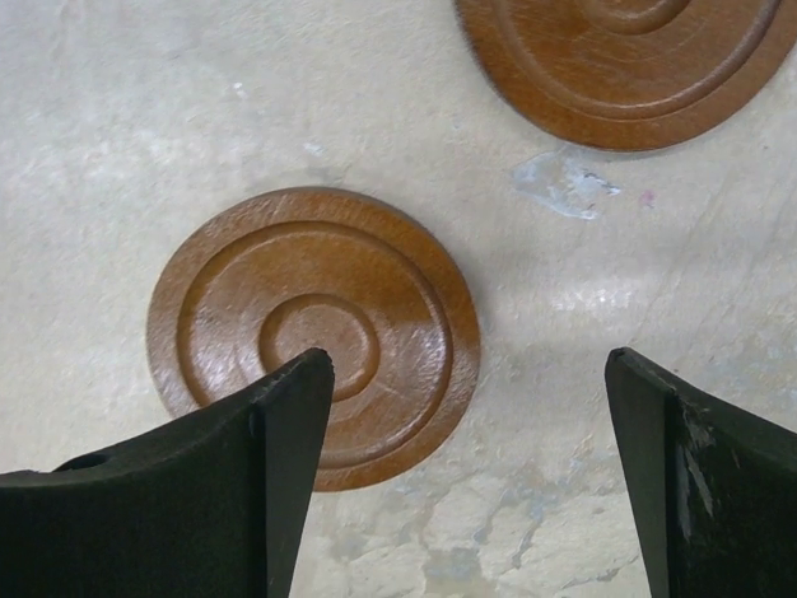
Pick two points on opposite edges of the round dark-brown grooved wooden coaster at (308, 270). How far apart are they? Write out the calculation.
Actual size ≈ 10.8 cm
Edges: (175, 253), (467, 408)
Size in pixels = √((467 - 175)² + (408 - 253)²) = 331 px
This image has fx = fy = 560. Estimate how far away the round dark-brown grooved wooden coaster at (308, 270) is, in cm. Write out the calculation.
Depth = focal length × actual size / size in pixels = 560 × 10.8 / 331 = 18.3 cm
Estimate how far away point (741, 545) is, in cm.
7.6
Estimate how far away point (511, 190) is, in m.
0.184
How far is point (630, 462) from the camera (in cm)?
13.0
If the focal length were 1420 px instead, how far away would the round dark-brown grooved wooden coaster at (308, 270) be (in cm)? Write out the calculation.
Depth = focal length × actual size / size in pixels = 1420 × 10.8 / 331 = 46.3 cm
